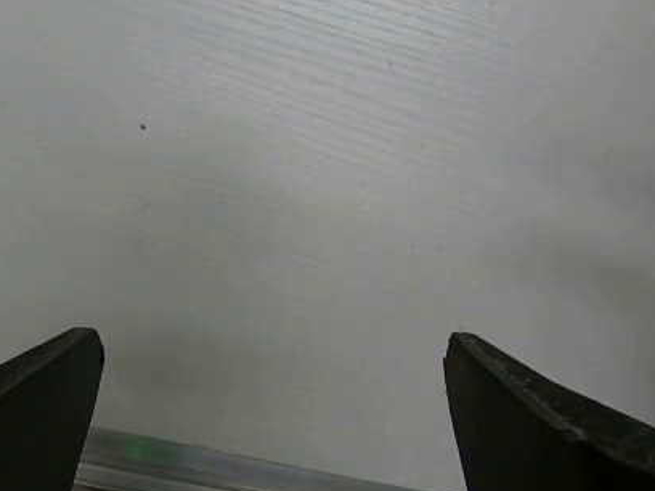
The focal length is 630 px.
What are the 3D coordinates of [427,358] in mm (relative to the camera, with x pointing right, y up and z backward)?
(52, -60, -332)

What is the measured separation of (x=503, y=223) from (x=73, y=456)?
0.251 m

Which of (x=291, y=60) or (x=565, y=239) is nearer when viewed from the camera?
(x=291, y=60)

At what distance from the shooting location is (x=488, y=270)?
0.330 meters

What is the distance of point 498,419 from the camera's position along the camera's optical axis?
11.1 centimetres

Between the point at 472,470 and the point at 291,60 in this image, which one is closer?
the point at 472,470

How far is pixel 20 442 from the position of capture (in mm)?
104

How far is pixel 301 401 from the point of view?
0.325 m

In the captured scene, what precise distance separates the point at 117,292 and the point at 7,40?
0.405ft

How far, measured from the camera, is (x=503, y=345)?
338mm

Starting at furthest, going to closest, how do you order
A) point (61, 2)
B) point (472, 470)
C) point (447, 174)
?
point (447, 174)
point (61, 2)
point (472, 470)

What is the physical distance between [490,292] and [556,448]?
0.251 meters

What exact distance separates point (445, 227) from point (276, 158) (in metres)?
0.092

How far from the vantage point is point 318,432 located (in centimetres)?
32.9

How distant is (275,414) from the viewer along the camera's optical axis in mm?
323

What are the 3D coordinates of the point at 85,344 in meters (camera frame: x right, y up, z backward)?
(-0.054, -0.022, -0.138)

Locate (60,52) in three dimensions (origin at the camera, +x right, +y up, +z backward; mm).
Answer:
(-120, 87, -279)

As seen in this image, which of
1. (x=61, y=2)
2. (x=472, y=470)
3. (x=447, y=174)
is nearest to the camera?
(x=472, y=470)

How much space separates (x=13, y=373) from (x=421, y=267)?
23.9cm

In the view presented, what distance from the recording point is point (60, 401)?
0.121 meters

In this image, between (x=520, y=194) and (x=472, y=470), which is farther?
(x=520, y=194)

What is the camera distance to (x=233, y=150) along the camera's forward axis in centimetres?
29.9

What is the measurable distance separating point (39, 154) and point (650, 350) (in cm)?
33.4
